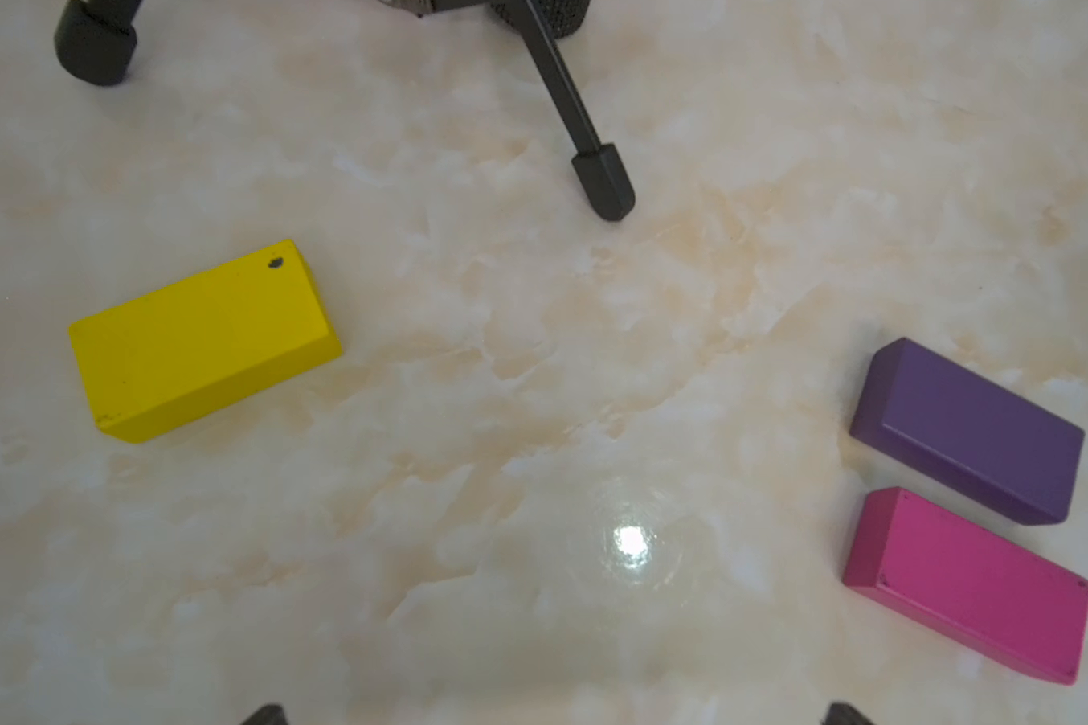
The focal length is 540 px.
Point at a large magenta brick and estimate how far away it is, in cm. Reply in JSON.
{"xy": [932, 567], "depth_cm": 14.6}
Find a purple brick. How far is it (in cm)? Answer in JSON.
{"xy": [938, 415], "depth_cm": 15.3}
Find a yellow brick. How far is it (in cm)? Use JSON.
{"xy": [220, 335], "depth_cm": 14.2}
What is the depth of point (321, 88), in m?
0.18
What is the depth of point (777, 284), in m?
0.18
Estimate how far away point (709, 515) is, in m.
0.16
